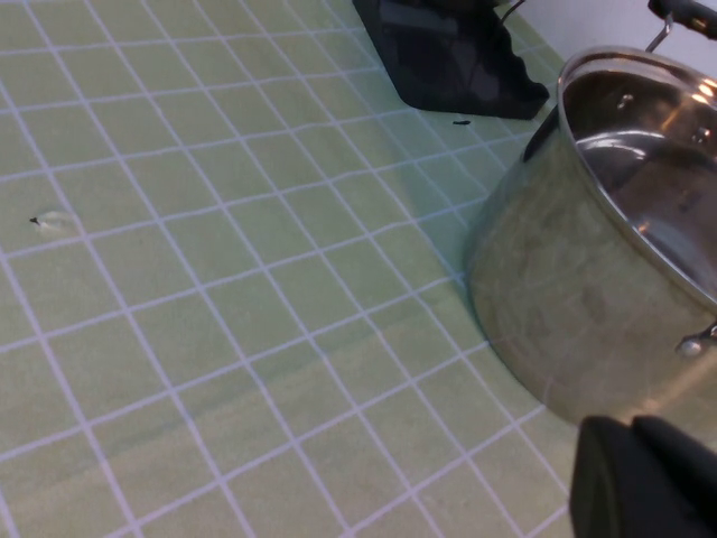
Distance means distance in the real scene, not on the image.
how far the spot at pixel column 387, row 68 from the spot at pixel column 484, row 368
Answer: 27.6 centimeters.
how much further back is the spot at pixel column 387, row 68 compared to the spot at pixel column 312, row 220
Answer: 13.3 centimeters.
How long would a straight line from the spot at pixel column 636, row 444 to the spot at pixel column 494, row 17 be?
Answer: 62.5 centimeters.
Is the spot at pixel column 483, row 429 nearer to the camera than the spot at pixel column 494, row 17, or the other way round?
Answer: The spot at pixel column 483, row 429.
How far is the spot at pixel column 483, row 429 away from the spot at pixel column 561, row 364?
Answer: 5.6 centimeters.
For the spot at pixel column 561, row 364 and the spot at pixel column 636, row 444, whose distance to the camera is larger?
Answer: The spot at pixel column 561, row 364.
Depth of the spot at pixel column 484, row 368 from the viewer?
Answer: 39.9 centimeters.
